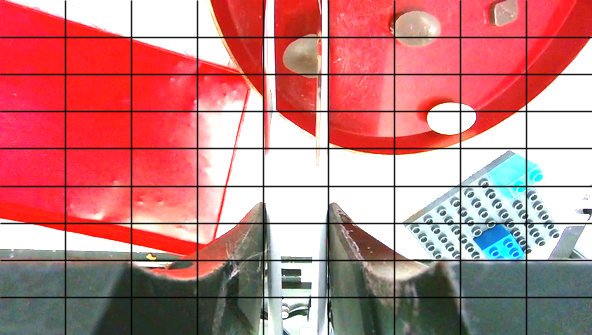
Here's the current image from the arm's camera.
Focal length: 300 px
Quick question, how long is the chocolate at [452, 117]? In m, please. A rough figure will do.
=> Best guess, 0.04 metres.
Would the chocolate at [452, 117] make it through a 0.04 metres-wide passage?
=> yes
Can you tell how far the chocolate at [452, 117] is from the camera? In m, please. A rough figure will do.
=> 0.26 metres or so.
